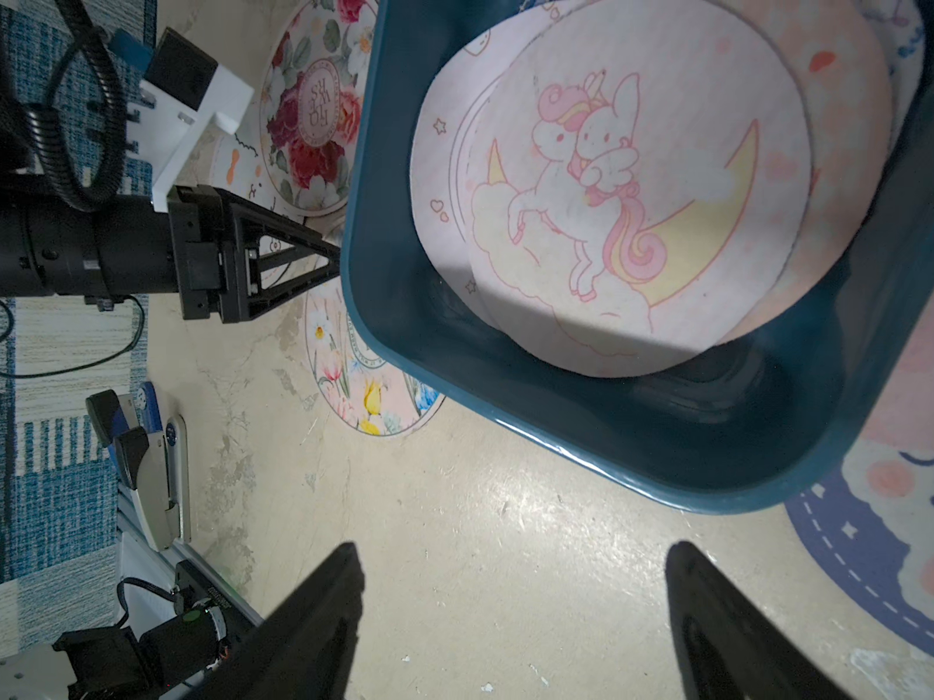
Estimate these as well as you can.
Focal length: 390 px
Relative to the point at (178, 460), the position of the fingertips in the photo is lower.
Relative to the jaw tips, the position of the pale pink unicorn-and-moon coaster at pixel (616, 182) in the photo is higher.
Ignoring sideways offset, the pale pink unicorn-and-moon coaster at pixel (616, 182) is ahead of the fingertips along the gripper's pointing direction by 15.4 cm.
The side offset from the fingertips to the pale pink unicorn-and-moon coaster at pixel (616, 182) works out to 5.0 cm right.
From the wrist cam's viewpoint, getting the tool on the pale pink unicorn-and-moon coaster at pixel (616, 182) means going up.
